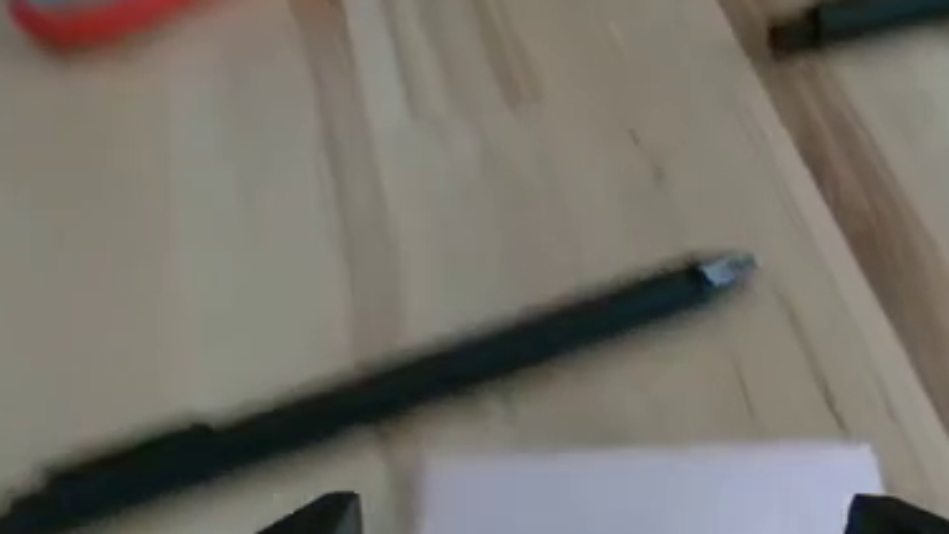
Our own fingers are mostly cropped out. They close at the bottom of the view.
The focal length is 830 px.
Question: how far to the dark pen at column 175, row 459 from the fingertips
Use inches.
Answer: 3.1

